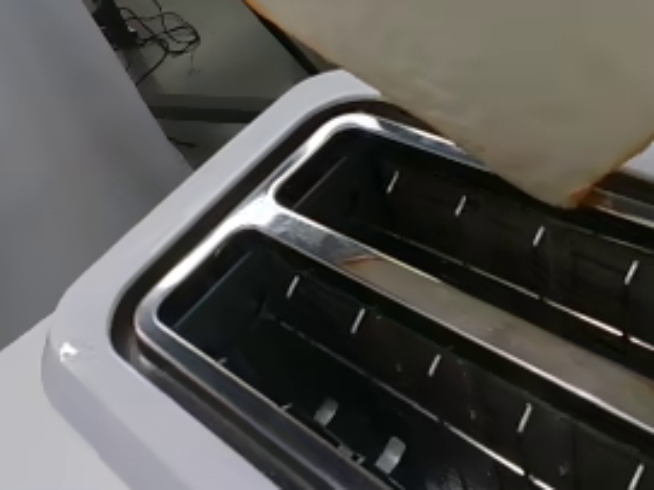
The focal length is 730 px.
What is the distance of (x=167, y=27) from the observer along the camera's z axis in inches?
85.62

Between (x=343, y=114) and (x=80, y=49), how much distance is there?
99.9 cm

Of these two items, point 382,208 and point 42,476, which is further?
point 42,476

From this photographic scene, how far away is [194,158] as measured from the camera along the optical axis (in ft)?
5.441

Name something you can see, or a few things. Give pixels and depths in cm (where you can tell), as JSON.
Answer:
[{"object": "toaster", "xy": [247, 242], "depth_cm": 22.4}, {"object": "bread slice", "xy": [488, 51]}]

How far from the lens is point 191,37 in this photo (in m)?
2.105

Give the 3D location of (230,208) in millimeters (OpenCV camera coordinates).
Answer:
(-31, -12, 232)

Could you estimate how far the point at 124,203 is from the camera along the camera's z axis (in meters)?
1.181

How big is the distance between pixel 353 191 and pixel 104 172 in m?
0.970

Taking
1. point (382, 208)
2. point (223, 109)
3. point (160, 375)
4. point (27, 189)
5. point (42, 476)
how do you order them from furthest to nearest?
point (223, 109), point (27, 189), point (42, 476), point (382, 208), point (160, 375)

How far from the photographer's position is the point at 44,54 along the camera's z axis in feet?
3.459

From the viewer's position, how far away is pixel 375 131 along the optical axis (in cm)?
24.1

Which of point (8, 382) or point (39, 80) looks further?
point (39, 80)

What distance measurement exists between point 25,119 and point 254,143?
33.66 inches

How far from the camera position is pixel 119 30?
208.2 cm

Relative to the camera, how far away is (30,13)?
103.4cm

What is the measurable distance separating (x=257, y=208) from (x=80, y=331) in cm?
6.3

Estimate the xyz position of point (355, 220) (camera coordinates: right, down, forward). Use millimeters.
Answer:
(10, -8, 256)
